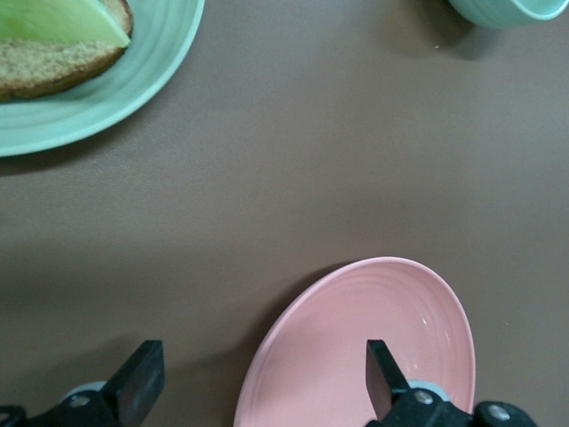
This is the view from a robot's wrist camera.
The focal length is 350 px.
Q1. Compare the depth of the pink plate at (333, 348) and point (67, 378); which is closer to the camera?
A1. Point (67, 378)

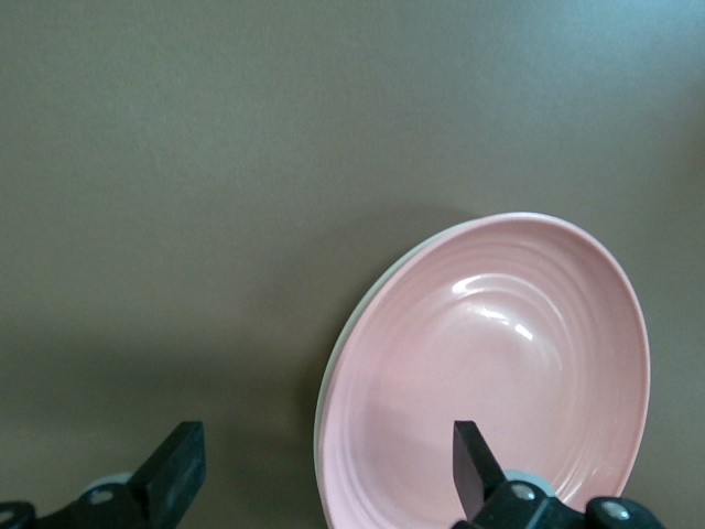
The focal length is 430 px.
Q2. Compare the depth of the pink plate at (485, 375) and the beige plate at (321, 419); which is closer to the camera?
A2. The beige plate

